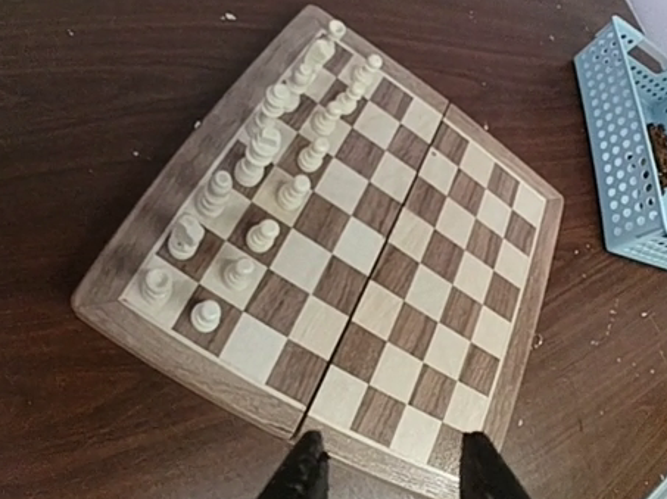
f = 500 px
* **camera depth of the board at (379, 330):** 30.4cm
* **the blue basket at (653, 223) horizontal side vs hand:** right
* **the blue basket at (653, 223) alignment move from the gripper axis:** right 24.7cm; down 11.3cm
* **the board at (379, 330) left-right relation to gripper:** left
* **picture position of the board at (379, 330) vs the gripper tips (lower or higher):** higher
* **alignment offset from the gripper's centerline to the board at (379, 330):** left 1.0cm; down 11.5cm
